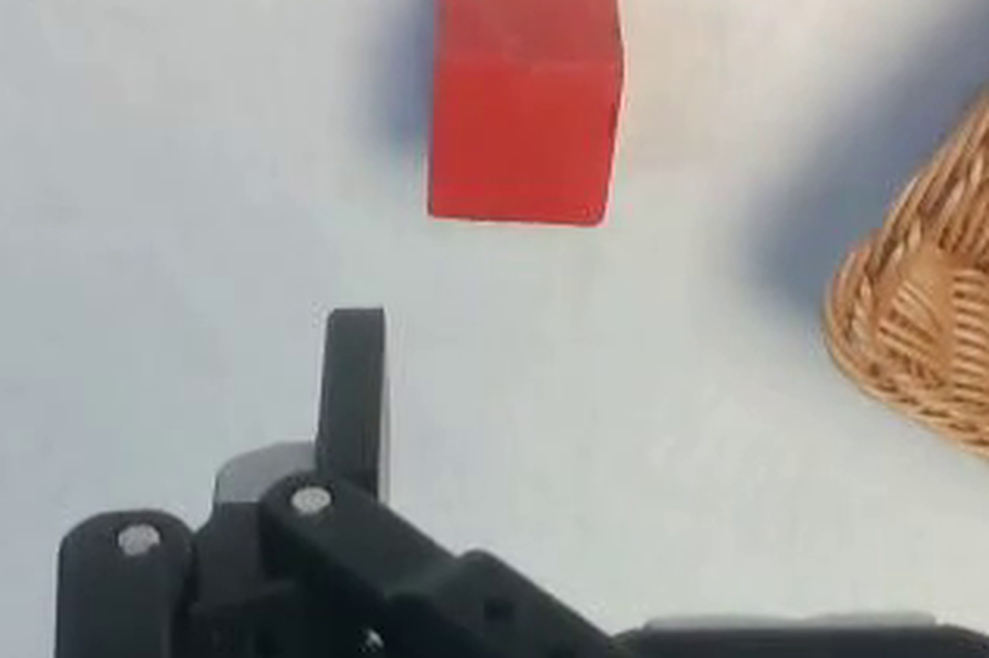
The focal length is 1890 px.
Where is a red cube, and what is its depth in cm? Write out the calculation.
Pixel: (522, 91)
Opposite edges: (431, 93), (618, 99)
Span in pixels = sqrt((618 - 431)**2 + (99 - 93)**2) = 187 px
True span ~ 4.9 cm
Depth = focal length * true span / span in pixels = 1890 * 4.9 / 187 = 49.5 cm
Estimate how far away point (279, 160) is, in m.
0.56
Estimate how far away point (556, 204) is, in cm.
51.9
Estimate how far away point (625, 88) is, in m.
0.55
